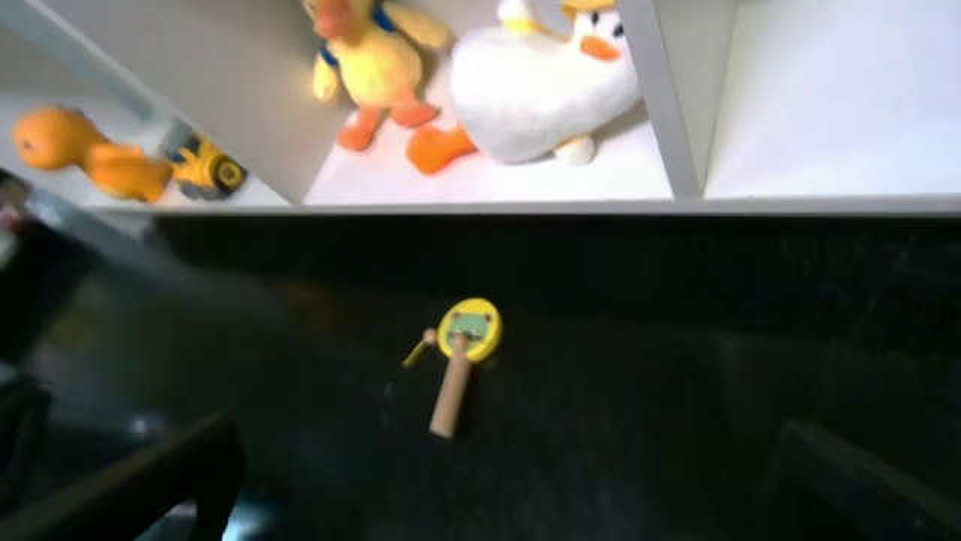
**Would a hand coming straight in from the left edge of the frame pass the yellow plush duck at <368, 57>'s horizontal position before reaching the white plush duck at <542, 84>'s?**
yes

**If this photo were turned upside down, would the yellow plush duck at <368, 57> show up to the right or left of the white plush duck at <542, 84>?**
right

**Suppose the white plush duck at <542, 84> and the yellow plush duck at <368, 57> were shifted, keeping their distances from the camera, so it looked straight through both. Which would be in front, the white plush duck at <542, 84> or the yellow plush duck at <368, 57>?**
the white plush duck

